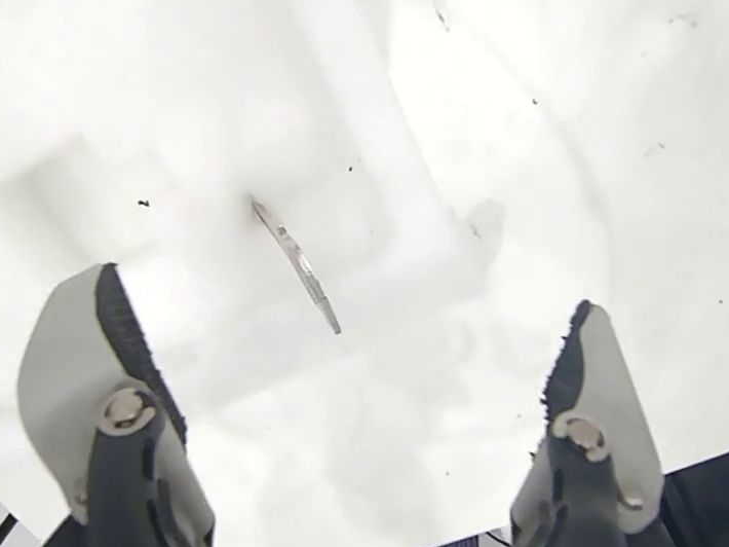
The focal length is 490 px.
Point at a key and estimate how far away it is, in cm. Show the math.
Pixel: (295, 254)
Edge pixels: (257, 199), (340, 326)
Size in pixels = sqrt((340 - 257)**2 + (326 - 199)**2) = 152 px
Actual size ~ 5.9 cm
Distance = focal length * actual size / size in pixels = 490 * 5.9 / 152 = 19.0 cm
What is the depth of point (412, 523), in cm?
24.8
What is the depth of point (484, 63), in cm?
16.2
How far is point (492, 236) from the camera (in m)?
0.187
